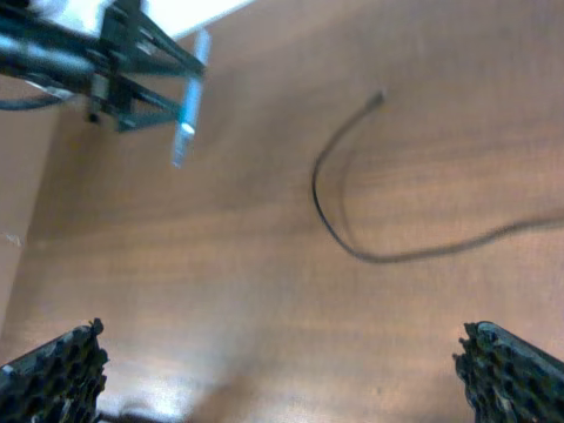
* **range offset pixel (458,222) behind pixel (484,369) (inches):** 12
* **sensor-to-pixel (126,167) distance (inches):** 31
* **pixel (363,364) range from camera (inches):** 16
* **pixel (82,346) range from camera (inches):** 3
* **pixel (363,364) ↔ pixel (371,207) distance (inches):** 7
